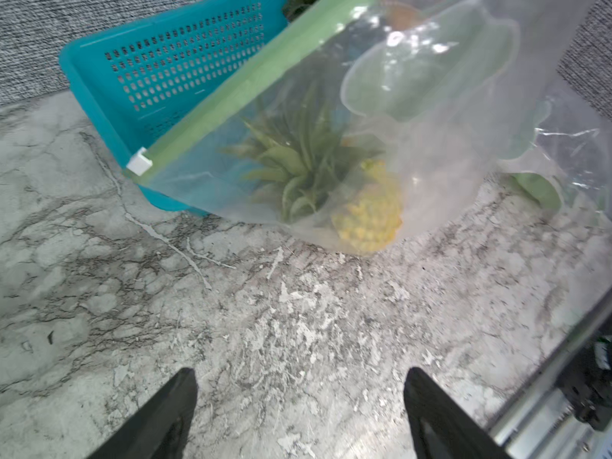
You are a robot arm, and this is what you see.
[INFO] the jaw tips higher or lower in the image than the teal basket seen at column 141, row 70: lower
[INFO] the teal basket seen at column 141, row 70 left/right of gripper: left
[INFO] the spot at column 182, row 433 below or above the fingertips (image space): below
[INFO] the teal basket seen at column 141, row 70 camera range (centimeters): 36.9
